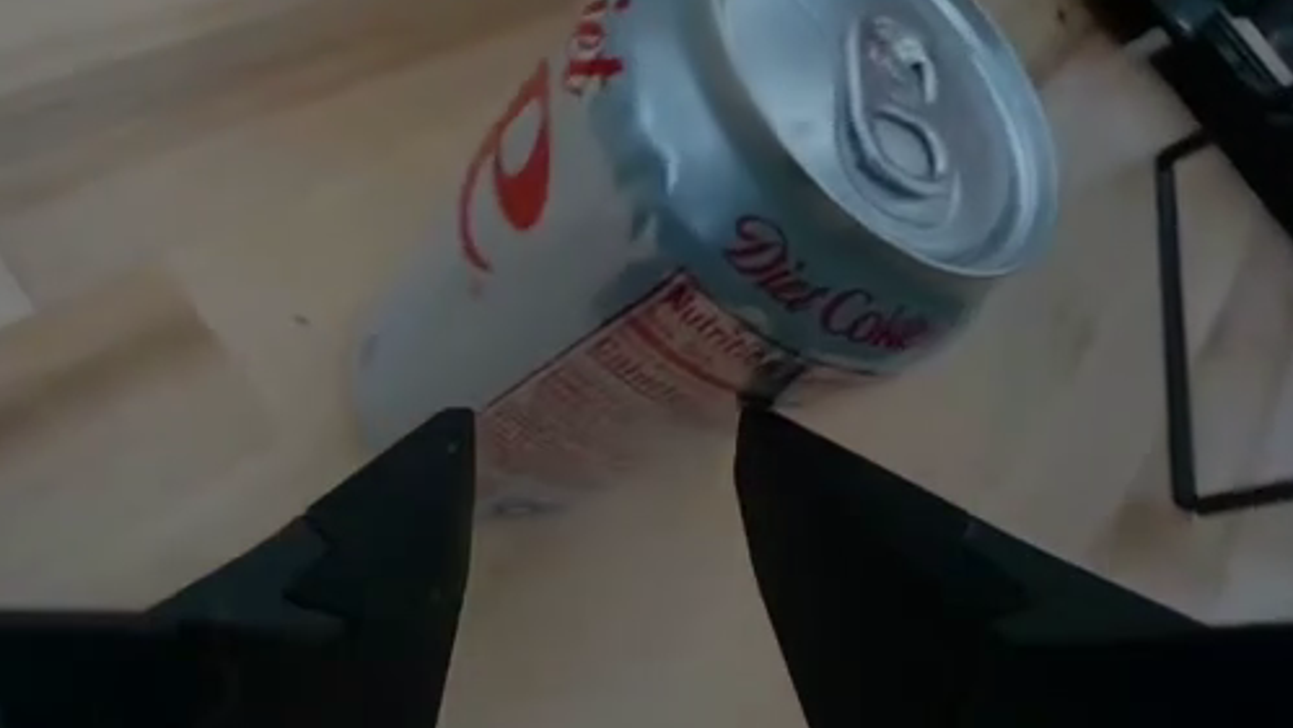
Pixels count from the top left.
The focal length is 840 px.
Find the depth of the can.
A: 88 millimeters B: 61 millimeters

A: 88 millimeters

Confirm or deny: the can is wider than 70 millimeters.
A: Yes B: No

B: No

how long the can is?
A: 86 millimeters B: 56 millimeters C: 130 millimeters

C: 130 millimeters

